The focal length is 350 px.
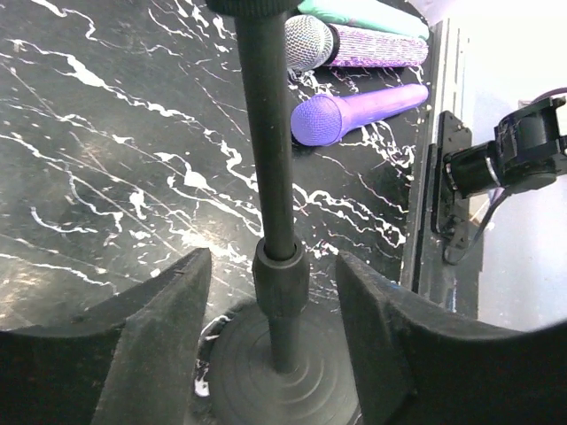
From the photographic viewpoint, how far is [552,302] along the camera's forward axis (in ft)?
1.937

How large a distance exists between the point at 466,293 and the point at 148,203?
16.33 inches

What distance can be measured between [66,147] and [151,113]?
6.9 cm

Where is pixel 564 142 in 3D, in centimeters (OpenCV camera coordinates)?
(28.8, -7.3, 34.3)

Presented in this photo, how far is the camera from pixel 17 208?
21.5 centimetres

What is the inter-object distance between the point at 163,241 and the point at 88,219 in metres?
0.053

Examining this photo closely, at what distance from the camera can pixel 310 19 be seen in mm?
329

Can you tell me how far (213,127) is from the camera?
0.990 feet

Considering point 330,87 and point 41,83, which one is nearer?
point 41,83

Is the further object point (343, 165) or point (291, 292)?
point (343, 165)

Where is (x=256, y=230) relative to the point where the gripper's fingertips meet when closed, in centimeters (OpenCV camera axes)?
(-1.6, -0.5, 15.5)

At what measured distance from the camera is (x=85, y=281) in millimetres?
227

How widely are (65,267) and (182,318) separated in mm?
161

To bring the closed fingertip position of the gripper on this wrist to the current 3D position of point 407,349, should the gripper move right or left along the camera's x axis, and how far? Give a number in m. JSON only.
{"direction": "right", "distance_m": 0.028}

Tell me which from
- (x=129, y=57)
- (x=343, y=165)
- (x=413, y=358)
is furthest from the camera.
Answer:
(x=343, y=165)

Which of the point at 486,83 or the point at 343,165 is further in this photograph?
the point at 486,83

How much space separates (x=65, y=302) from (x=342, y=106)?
0.892ft

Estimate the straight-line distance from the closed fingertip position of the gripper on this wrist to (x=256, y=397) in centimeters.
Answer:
12.4

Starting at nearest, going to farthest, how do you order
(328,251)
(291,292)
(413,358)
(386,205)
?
(413,358)
(291,292)
(328,251)
(386,205)

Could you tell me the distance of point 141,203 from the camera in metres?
0.256

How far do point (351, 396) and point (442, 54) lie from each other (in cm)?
54.5

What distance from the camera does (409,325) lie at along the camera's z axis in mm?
71

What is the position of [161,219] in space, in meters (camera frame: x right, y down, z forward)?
(-0.087, 0.003, 0.262)

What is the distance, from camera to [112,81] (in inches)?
10.35

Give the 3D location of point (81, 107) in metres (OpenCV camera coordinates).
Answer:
(-0.140, -0.078, 0.247)

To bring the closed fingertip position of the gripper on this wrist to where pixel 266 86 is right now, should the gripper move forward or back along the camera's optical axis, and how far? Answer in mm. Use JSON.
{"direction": "back", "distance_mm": 66}

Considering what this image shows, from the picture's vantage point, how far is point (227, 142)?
1.004ft
